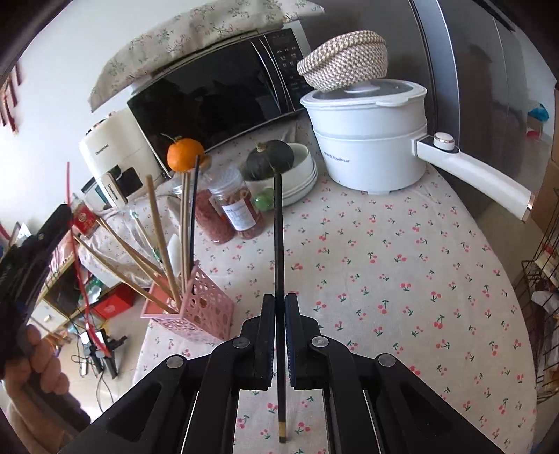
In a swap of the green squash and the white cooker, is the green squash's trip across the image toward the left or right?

Right.

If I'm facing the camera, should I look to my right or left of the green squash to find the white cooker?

Left.

